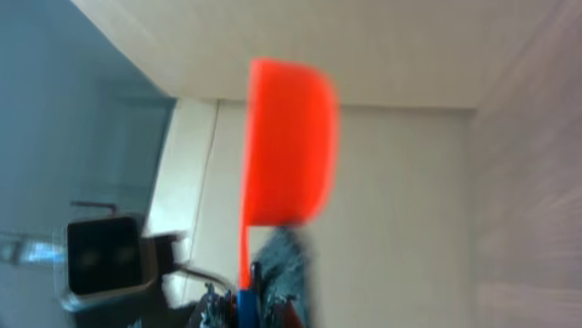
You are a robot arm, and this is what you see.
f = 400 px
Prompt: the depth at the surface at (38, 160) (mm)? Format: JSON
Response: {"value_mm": 3182}

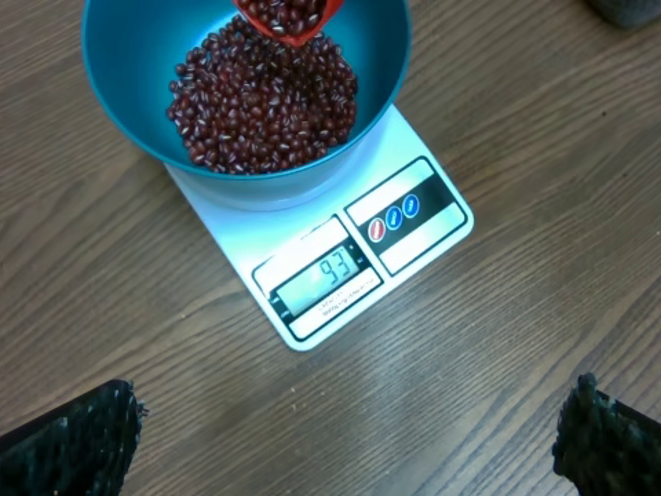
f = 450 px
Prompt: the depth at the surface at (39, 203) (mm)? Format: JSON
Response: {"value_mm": 323}

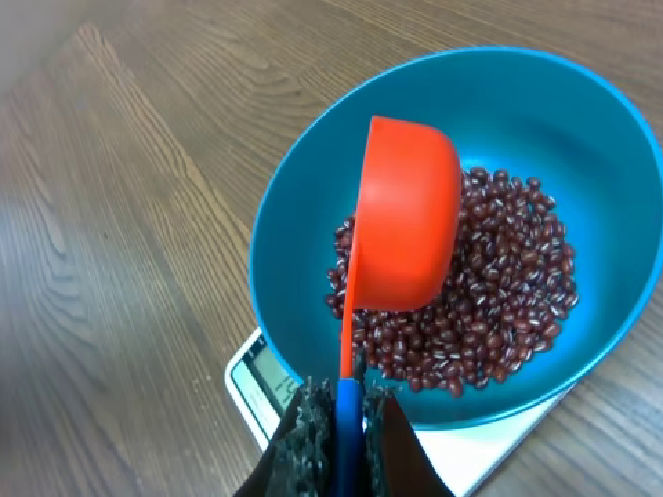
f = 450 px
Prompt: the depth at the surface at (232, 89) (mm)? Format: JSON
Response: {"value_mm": 474}

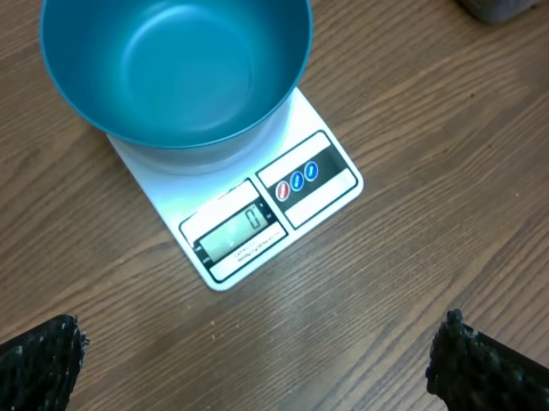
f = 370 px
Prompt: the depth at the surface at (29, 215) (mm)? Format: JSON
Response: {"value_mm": 297}

